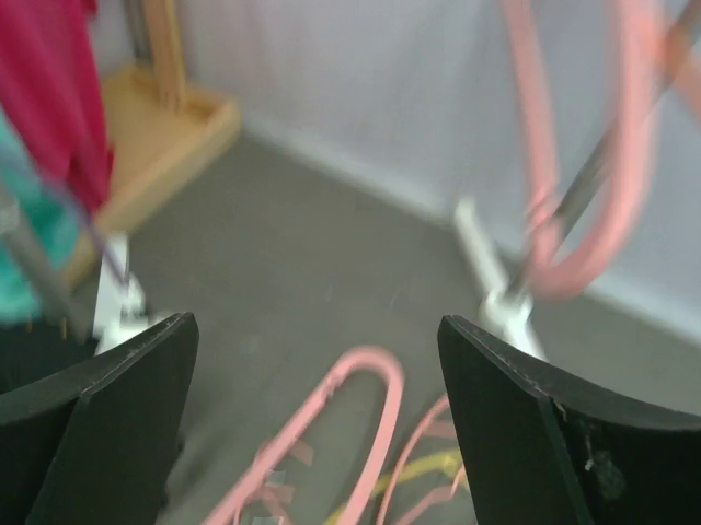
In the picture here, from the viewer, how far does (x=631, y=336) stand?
64.2 cm

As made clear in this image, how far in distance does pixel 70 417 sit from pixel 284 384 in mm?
475

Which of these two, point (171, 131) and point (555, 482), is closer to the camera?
point (555, 482)

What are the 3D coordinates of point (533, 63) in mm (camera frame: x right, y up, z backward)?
(209, 227, -554)

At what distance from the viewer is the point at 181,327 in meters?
0.129

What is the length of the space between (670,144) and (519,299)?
0.234 meters

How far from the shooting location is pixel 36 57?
1.235ft

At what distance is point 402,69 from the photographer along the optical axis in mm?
635

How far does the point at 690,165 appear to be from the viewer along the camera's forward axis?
0.545 meters

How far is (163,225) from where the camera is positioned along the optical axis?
652mm

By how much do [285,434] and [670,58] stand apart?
462 mm

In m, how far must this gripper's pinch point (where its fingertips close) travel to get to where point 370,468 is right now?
0.366

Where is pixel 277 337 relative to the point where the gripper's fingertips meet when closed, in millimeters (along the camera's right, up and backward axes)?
(-77, -71, -420)

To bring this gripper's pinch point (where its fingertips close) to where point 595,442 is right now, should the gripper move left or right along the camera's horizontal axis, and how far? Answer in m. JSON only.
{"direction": "right", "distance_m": 0.045}

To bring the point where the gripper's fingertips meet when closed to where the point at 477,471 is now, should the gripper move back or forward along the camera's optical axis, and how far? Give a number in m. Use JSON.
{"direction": "back", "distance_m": 0.035}

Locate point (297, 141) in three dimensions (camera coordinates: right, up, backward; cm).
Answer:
(-9.0, 20.3, -79.6)

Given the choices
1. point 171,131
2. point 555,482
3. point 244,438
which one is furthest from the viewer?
point 171,131

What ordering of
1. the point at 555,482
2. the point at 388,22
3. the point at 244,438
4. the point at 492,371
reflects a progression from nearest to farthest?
1. the point at 555,482
2. the point at 492,371
3. the point at 244,438
4. the point at 388,22

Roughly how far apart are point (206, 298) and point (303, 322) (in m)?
0.127

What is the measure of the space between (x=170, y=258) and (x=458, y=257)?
40.0 cm

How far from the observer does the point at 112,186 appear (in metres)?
0.671

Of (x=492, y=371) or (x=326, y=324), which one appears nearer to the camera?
(x=492, y=371)

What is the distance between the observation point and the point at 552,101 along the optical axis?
1.895 feet

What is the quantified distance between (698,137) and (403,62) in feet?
1.130

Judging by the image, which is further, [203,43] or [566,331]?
[203,43]

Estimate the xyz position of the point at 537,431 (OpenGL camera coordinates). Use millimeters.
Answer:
(32, -29, -83)

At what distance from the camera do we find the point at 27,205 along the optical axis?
497 mm
